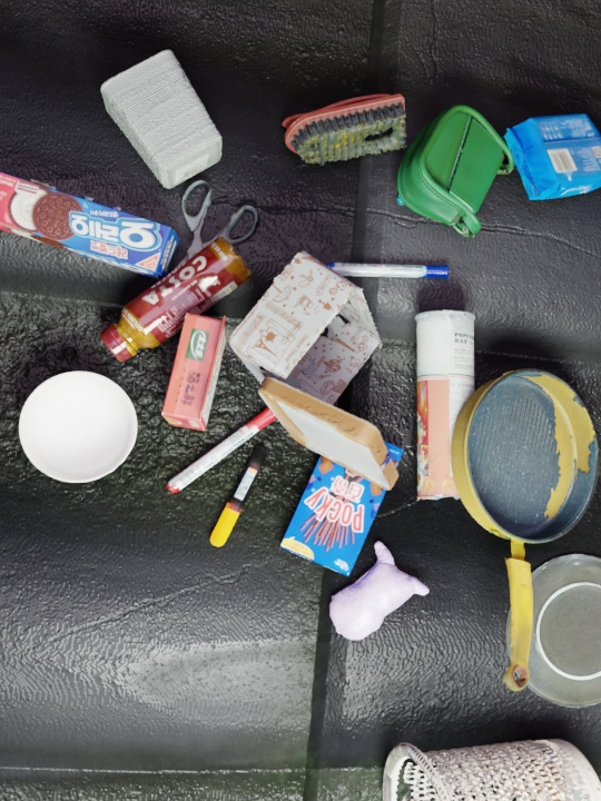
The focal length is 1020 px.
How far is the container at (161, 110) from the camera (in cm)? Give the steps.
Edges: (131, 67), (195, 176)
True span ≈ 14.3 cm
Span in the image = √((195 - 131)² + (176 - 67)²) = 126 px
Distance from the camera = focal length · true span / span in the image = 1020 · 14.3 / 126 = 115.8 cm
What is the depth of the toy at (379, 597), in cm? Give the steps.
Edges: (400, 569), (337, 633)
True span ≈ 10.3 cm
Span in the image = √((400 - 337)² + (633 - 569)²) = 90 px
Distance from the camera = focal length · true span / span in the image = 1020 · 10.3 / 90 = 116.7 cm
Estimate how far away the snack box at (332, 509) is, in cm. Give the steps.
Edges: (353, 473), (314, 563)
True span ≈ 11.2 cm
Span in the image = √((353 - 314)² + (563 - 473)²) = 98 px
Distance from the camera = focal length · true span / span in the image = 1020 · 11.2 / 98 = 116.6 cm
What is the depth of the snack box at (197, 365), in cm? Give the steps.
Edges: (207, 316), (181, 428)
True span ≈ 12.4 cm
Span in the image = √((207 - 181)² + (428 - 316)²) = 115 px
Distance from the camera = focal length · true span / span in the image = 1020 · 12.4 / 115 = 110.0 cm
